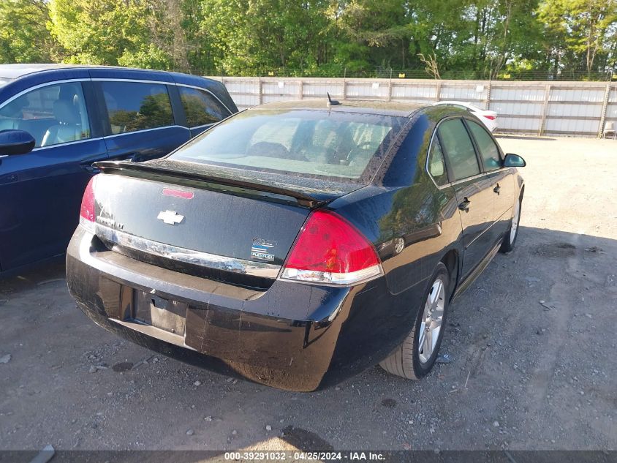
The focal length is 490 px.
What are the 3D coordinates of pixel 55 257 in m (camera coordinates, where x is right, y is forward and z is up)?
(-2.08, 4.03, -0.22)

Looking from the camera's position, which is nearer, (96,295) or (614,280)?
(96,295)

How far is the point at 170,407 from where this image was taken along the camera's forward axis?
8.69 feet

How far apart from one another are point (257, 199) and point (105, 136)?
271 cm

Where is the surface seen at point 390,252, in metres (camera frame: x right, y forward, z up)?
(0.39, 2.32, -0.10)

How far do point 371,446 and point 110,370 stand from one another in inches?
63.5

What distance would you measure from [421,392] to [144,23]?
35.9m

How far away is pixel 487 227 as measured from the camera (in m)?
3.89

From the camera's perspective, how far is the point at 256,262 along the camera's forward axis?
2.15 metres

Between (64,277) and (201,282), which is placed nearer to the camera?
(201,282)

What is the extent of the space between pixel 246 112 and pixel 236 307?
1.97 meters

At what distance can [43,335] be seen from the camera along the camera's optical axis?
334 centimetres

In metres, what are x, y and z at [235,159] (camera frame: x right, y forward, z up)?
(-0.44, 2.96, 0.44)

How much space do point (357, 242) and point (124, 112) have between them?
327 centimetres

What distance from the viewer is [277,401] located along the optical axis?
2758 mm

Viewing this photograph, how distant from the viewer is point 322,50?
34.6 m

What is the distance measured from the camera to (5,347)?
3.18 meters

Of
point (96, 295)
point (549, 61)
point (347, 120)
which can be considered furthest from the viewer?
point (549, 61)

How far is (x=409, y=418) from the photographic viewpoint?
2.64m

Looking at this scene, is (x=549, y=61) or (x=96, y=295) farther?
(x=549, y=61)

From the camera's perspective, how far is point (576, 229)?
6366mm

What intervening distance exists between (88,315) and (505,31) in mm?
34226

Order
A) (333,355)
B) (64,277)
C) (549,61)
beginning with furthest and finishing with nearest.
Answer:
1. (549,61)
2. (64,277)
3. (333,355)
